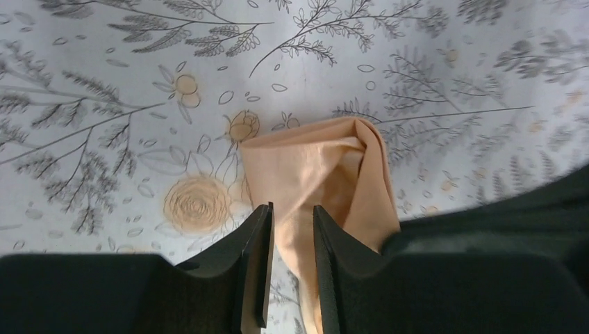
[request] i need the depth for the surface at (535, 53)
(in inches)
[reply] 8.5 inches
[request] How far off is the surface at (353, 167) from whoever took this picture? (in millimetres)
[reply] 176 millimetres
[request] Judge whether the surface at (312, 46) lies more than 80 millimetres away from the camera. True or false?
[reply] True
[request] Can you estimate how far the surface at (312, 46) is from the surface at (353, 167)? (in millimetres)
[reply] 73 millimetres
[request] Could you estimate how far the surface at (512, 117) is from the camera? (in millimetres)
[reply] 230 millimetres
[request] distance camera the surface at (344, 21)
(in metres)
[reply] 0.170 metres
